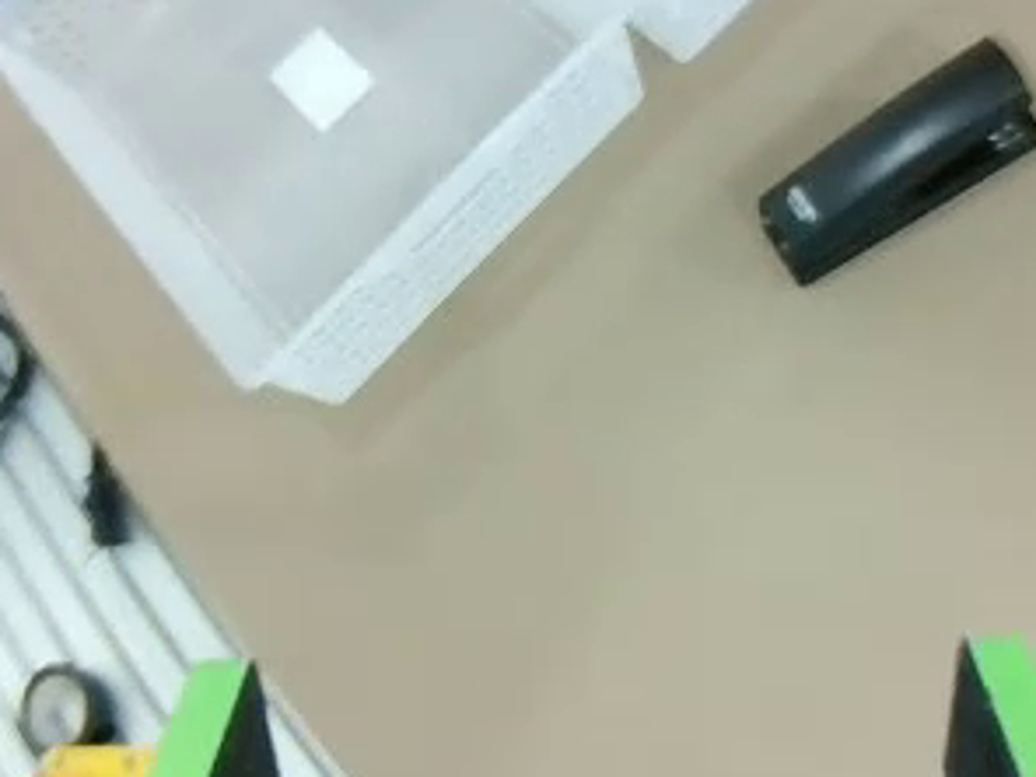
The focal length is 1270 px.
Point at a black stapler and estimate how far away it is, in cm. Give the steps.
Position in the image: (960, 120)
Edge pixels: (772, 237), (1023, 85)
Apparent size = sqrt((1023 - 772)^2 + (237 - 85)^2) = 293 px
Physical size: about 11.1 cm
Depth = focal length * physical size / apparent size = 1270 * 11.1 / 293 = 48.1 cm
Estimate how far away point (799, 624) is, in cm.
45.8
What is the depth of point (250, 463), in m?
0.55
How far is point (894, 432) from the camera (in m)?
0.47
